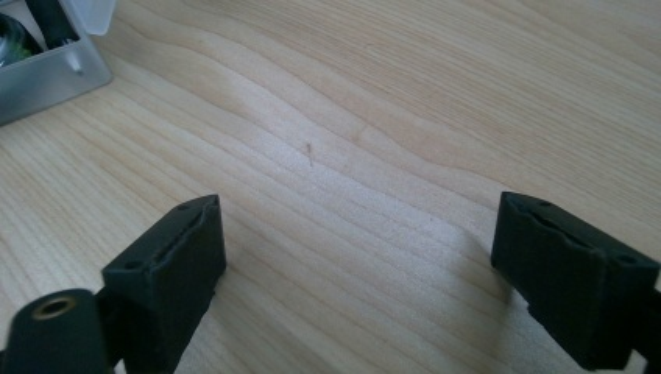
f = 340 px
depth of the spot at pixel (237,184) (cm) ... 11.5
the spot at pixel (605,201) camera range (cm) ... 11.3
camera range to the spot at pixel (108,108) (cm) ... 13.1
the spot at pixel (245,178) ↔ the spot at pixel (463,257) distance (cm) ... 7.5
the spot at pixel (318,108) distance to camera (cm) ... 13.2
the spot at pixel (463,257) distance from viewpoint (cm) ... 10.3
